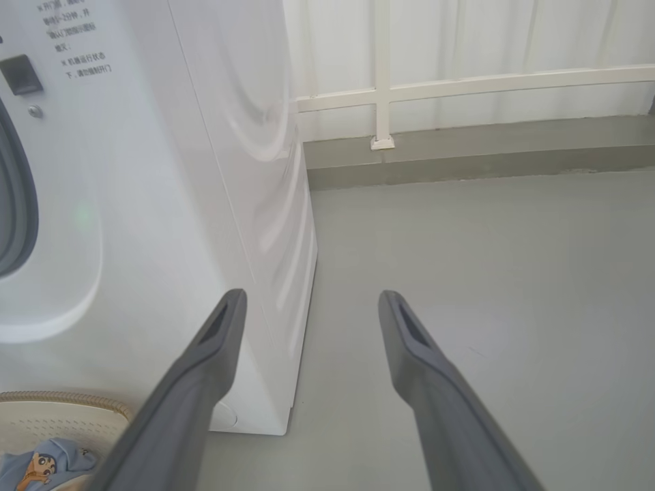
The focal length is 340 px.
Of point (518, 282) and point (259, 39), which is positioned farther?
point (518, 282)

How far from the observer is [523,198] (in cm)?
92.1

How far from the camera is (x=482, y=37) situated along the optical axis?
3.247ft

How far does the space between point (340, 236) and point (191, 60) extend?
649mm

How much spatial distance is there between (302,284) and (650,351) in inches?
21.60

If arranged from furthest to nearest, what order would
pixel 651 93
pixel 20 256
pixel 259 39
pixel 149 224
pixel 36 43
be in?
pixel 651 93
pixel 259 39
pixel 20 256
pixel 149 224
pixel 36 43

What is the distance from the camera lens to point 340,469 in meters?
0.41

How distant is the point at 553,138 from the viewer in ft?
3.47

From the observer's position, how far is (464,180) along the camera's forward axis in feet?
3.42

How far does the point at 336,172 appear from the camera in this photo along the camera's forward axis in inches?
41.73

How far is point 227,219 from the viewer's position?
0.924 ft

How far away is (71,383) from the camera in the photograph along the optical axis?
39.1 cm

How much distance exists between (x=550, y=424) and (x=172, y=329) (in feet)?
1.60

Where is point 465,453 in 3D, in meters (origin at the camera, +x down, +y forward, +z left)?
(0.038, 0.060, -0.025)

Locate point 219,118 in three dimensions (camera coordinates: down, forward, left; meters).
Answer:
(-0.102, 0.273, 0.088)

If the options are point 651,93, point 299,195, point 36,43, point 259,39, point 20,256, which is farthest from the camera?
point 651,93

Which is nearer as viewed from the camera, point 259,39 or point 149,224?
point 149,224

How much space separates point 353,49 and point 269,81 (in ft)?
2.36

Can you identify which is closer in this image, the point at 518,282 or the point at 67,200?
the point at 67,200

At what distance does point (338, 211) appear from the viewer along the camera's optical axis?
97.1cm

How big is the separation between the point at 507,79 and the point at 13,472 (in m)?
1.33

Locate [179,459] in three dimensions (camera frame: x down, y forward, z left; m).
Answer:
(0.039, 0.056, 0.027)

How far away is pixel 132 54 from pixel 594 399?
63.5cm
